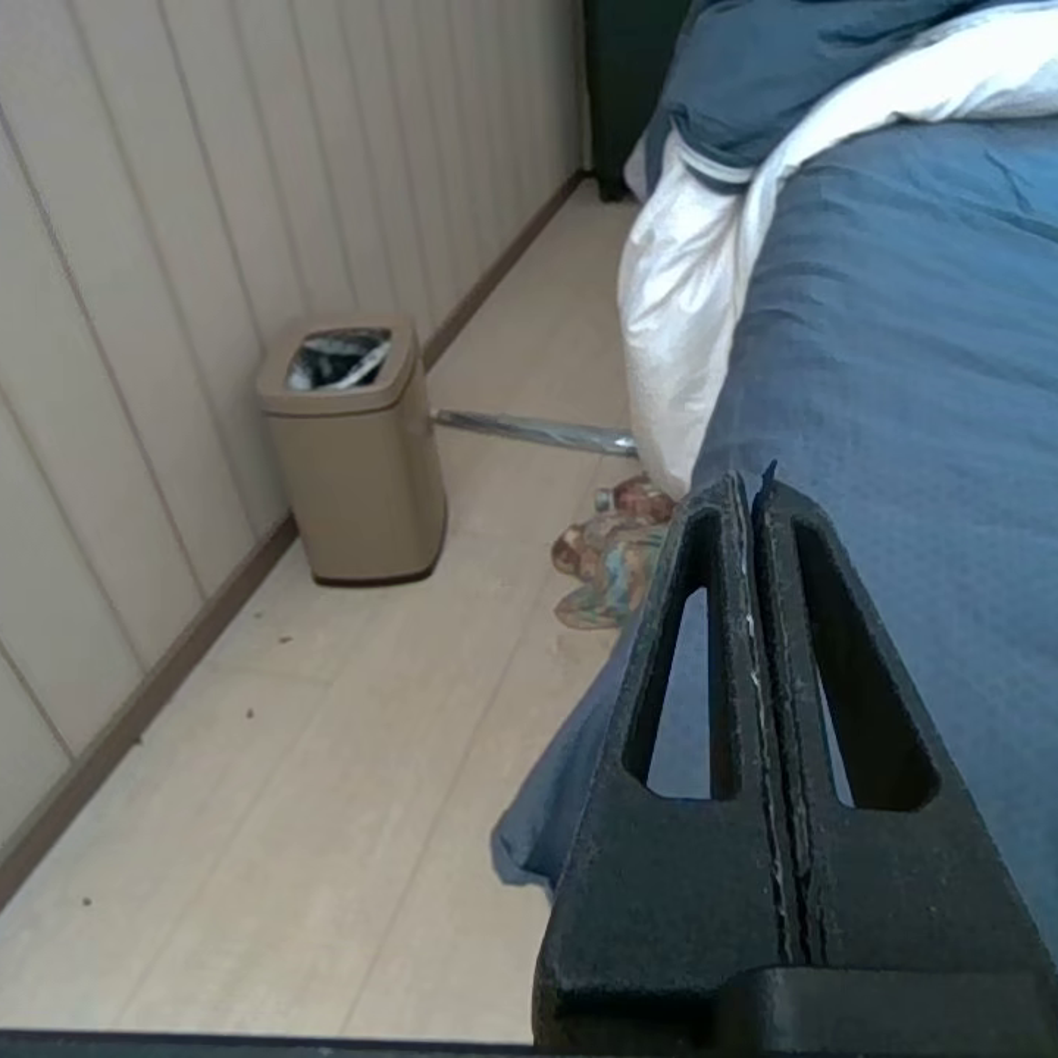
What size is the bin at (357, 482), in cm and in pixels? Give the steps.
Real size ≈ 29.8 cm
Opposite edges: (330, 317), (374, 583)
Apparent size = √((374 − 330)² + (583 − 317)²) = 270 px
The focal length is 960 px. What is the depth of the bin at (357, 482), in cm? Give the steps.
Depth = focal length × real size ÷ apparent size = 960 × 29.8 ÷ 270 = 106.0 cm
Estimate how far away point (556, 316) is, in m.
1.539
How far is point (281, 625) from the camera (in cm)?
101.6
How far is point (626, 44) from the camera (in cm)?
176.2
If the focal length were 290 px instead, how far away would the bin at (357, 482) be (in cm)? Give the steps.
Depth = focal length × real size ÷ apparent size = 290 × 29.8 ÷ 270 = 32.0 cm
